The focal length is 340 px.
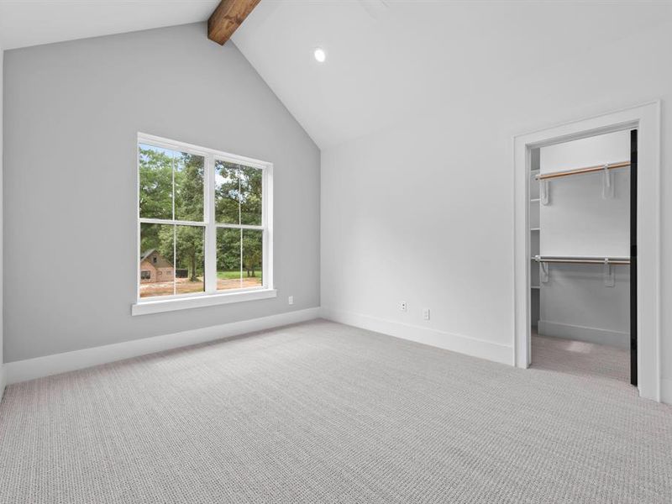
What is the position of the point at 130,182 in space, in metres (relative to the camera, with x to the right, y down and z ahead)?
(-2.01, -0.68, 3.43)

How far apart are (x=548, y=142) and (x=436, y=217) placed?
1228 millimetres

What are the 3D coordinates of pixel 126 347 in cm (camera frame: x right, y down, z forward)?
(-202, 92, 338)

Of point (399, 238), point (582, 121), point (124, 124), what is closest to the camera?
point (582, 121)

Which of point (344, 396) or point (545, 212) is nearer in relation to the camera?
point (344, 396)

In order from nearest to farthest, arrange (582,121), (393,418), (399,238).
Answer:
(393,418) < (582,121) < (399,238)

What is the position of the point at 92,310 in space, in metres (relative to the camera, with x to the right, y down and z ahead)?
(-2.22, 0.53, 3.20)

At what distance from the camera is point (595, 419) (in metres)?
2.15

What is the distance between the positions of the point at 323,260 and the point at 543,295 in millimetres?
3001

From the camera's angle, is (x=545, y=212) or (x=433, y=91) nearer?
(x=433, y=91)

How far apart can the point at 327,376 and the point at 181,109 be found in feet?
10.4

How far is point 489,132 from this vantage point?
3.28m

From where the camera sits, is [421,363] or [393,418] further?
[421,363]

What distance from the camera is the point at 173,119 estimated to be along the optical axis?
3.71m

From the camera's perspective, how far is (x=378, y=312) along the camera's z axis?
440 centimetres

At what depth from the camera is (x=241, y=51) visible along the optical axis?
14.0 feet

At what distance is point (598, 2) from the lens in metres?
2.38

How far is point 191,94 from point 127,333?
8.57ft

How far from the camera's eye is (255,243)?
4.60 m

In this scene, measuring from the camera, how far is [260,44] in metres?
4.08

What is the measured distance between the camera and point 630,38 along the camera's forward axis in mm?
2467

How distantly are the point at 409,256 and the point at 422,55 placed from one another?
2.08 metres

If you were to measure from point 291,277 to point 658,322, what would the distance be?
3832 mm
